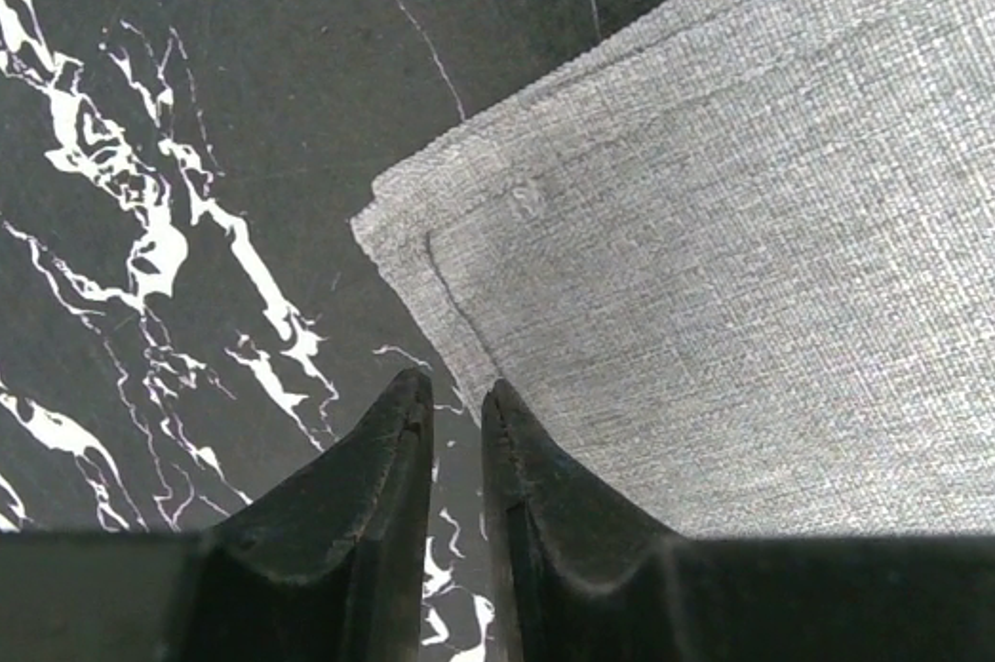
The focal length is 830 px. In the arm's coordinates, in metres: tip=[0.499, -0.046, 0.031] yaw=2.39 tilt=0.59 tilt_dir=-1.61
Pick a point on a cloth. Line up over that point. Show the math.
Cloth: pixel (853, 250)
Spot straight below the gripper: (482, 354)
Offset right in the picture ≈ 0.061 m
Offset up in the picture ≈ 0.033 m
Picture right, in the arm's axes = (cos(yaw), sin(yaw)) = (cos(2.39), sin(2.39)) = (-0.731, 0.683)
Picture up, in the arm's axes = (-sin(yaw), cos(yaw)) = (-0.683, -0.731)
Move = offset right × picture right + offset up × picture up = 0.061 × (-0.731, 0.683) + 0.033 × (-0.683, -0.731) = (-0.067, 0.018) m
Goal = tip + move = (0.499, -0.046) + (-0.067, 0.018) = (0.432, -0.028) m
Length of the move = √((-0.067)² + 0.018²) = 0.069 m
Lined up before moving (within 0.02 m)? 0.069 ≥ 0.02, so no
